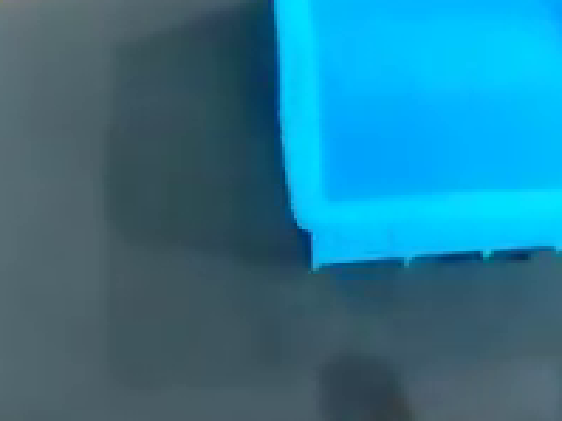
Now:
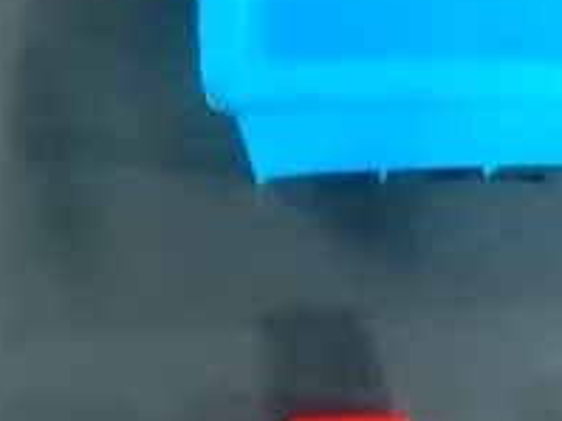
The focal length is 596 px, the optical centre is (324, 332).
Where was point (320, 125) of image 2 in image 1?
[368, 230]
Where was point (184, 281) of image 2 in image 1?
[259, 341]
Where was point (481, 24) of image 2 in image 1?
[478, 132]
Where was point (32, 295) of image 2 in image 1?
[134, 352]
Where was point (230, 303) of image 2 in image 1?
[294, 358]
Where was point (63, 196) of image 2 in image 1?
[156, 274]
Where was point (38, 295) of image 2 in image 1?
[138, 352]
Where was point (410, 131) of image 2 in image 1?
[430, 231]
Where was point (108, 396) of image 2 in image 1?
out of view
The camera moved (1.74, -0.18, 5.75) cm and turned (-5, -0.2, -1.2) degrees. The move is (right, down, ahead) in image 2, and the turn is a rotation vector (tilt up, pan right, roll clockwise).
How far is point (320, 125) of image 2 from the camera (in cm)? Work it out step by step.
Match in image 1: (368, 230)
Lens distortion: too large to triangulate
Estimated depth ≈ 13.6 cm
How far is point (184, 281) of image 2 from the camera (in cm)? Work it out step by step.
Match in image 1: (259, 341)
Lens distortion: small
Without the rotation = (259, 341) rotated by (5, 0.2, 1.2) degrees = (261, 288)
Parallax in x = 261 - 184 = 77 px
Pixels from centre = 261 - 324 = -63 px
Depth = (focal length · move right - pixels from centre · move ahead) / parallax = (596 · 1.74 - (-63) · 5.75) / 77 = (1037.04 - (-362.25)) / 77 = 1399.29 / 77 = 18.2 cm
